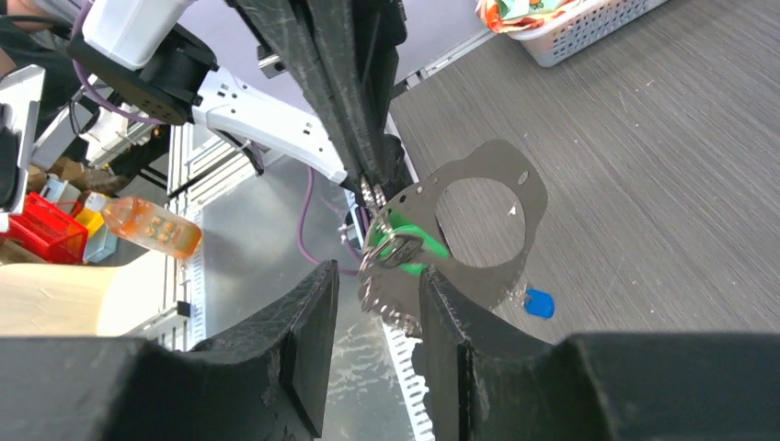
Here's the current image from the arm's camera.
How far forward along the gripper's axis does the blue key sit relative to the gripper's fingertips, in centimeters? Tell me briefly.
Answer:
14.6 cm or so.
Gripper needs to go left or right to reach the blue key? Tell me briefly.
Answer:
right
